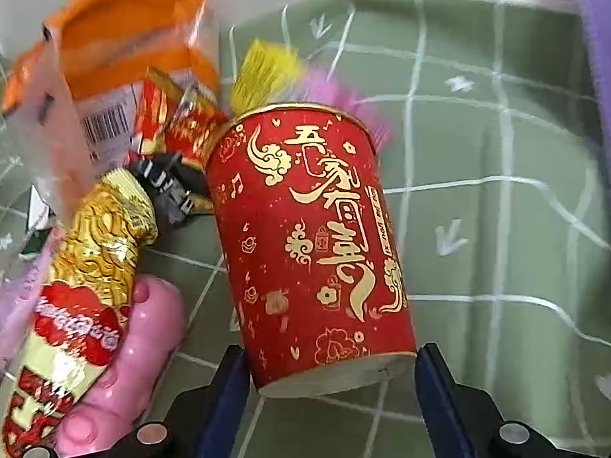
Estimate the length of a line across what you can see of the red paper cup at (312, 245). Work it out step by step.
Physical span ≈ 4.8 cm
Edges: (227, 263), (391, 230)
Apparent span = √((391 − 227)² + (263 − 230)²) = 167 px
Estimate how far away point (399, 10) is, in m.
0.221
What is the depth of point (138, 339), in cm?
15.5
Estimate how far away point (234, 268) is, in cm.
11.5
